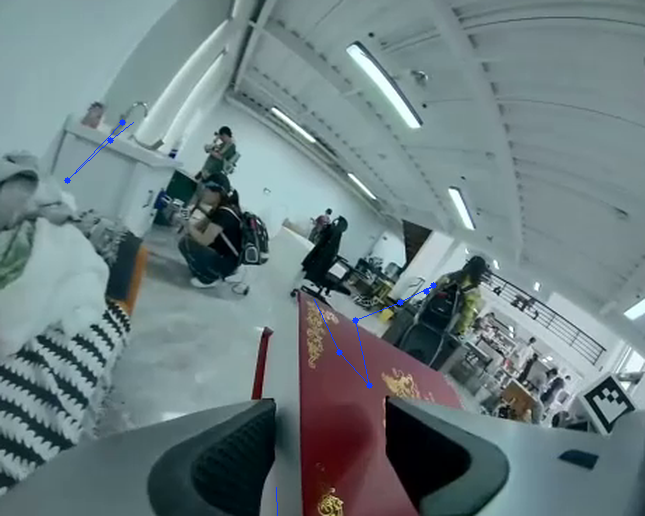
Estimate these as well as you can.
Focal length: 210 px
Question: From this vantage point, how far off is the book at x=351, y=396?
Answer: 0.09 m

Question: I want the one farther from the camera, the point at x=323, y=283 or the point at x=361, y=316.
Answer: the point at x=361, y=316

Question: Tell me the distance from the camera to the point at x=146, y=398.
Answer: 0.56 m

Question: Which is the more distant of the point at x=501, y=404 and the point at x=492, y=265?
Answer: the point at x=492, y=265

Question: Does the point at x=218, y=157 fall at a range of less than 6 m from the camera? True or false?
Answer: true

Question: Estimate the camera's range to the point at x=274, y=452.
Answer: 0.07 m

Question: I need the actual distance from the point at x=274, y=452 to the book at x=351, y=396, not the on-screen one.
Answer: 0.05 m

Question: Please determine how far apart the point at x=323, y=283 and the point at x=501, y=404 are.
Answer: 3.68 m

